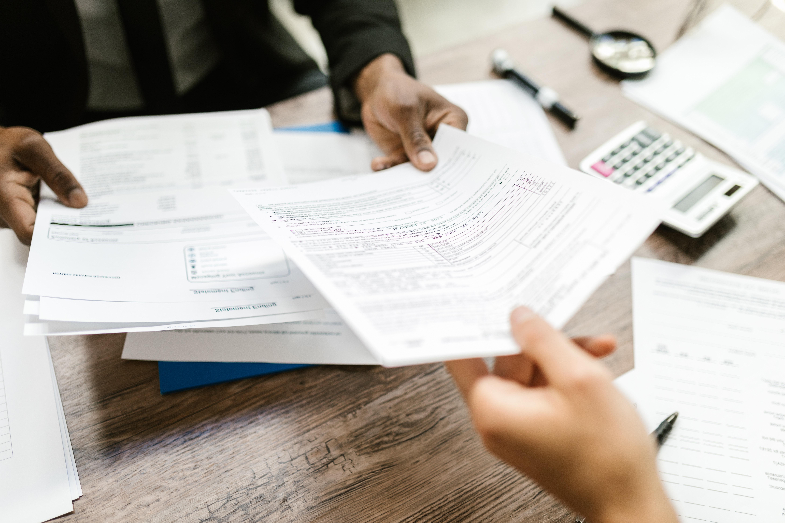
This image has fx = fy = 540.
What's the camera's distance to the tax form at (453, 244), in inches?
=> 14.3 in from the camera.
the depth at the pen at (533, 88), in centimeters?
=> It's 58.8 cm away.
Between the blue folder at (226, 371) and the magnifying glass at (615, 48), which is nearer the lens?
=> I'd say the blue folder.
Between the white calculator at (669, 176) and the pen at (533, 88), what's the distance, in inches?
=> My estimate is 6.8 in.
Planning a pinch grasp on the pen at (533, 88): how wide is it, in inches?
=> About 0.5 in.
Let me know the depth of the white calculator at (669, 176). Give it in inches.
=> Around 19.8 in.
